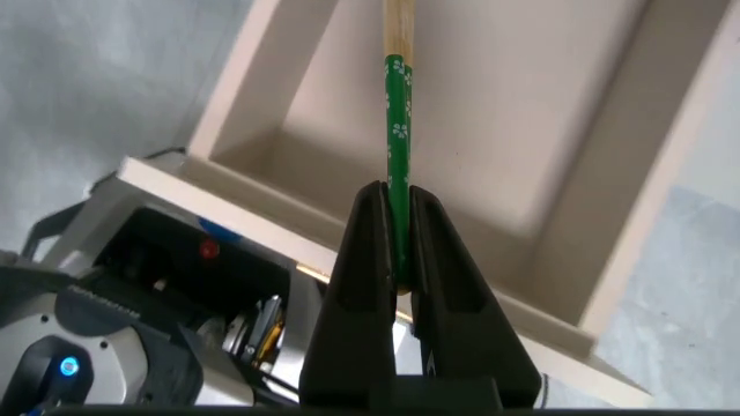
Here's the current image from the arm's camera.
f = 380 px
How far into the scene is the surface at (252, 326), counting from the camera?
65.3 cm
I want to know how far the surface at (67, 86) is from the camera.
87.1 cm
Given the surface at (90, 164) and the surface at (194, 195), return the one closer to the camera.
the surface at (194, 195)
